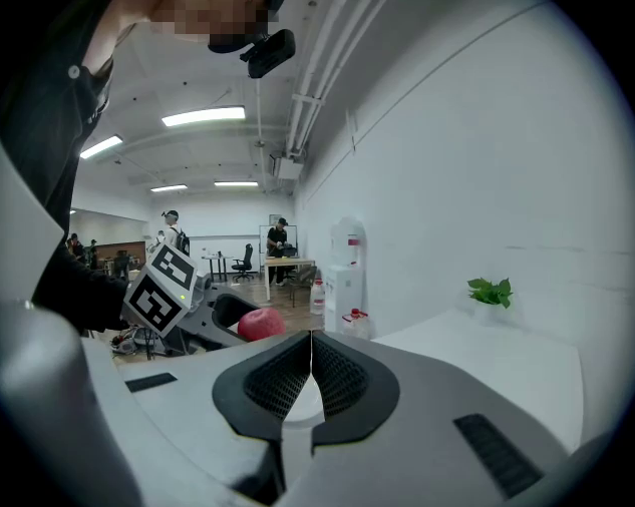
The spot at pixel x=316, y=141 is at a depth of 266.8 cm.
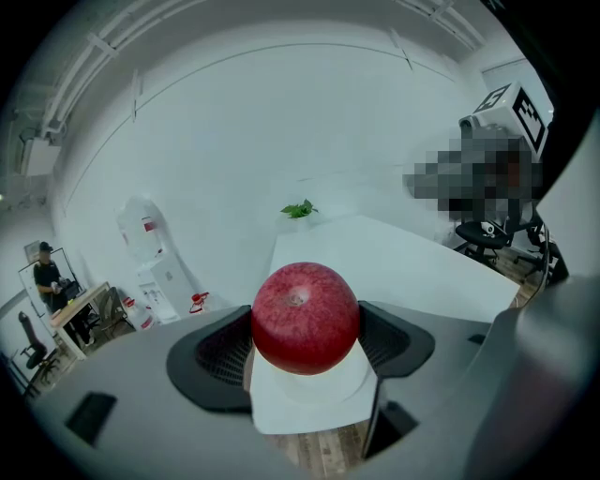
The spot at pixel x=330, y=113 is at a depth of 74.4 cm.
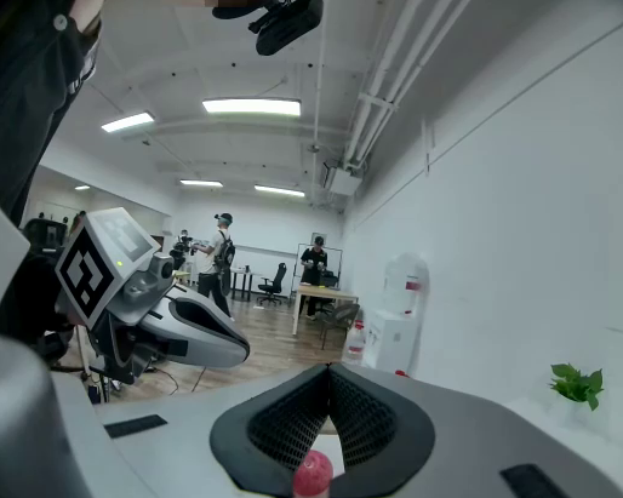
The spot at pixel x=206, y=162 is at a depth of 429.5 cm.
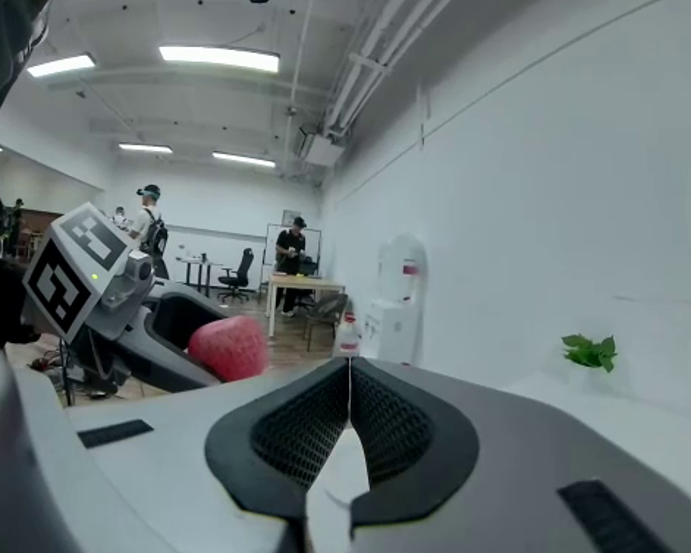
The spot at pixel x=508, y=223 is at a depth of 86.7 cm.
